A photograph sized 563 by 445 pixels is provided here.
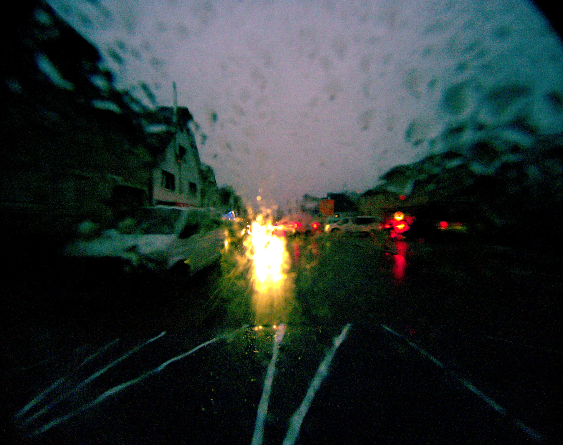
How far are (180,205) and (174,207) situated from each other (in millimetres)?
988

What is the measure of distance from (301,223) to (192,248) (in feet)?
44.3

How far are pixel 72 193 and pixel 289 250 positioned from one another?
990cm

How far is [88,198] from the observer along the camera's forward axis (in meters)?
8.51

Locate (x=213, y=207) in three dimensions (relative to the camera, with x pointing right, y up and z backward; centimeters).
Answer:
(-1043, 260, -2967)

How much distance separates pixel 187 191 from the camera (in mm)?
17497

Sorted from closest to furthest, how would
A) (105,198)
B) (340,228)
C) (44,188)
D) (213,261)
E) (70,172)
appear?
(213,261) < (44,188) < (70,172) < (105,198) < (340,228)

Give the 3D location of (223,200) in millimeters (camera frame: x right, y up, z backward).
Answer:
(-13516, 5485, -44919)

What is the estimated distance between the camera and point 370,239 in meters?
19.4

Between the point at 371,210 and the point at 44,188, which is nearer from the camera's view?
the point at 44,188

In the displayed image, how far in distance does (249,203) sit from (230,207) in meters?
27.7

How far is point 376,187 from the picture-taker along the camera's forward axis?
40441 millimetres

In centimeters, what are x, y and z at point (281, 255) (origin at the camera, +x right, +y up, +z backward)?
(-7, -155, -984)

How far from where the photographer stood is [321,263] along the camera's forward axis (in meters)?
7.93

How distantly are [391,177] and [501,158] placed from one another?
101 feet

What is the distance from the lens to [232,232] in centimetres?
1521

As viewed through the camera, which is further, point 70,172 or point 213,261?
point 70,172

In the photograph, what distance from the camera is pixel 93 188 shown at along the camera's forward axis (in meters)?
8.57

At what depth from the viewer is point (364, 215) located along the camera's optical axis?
41.4m

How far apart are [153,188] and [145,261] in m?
11.3

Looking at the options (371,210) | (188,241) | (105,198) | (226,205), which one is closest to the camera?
(188,241)

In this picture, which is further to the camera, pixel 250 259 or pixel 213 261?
pixel 250 259

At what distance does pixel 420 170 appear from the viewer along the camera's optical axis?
2955 centimetres
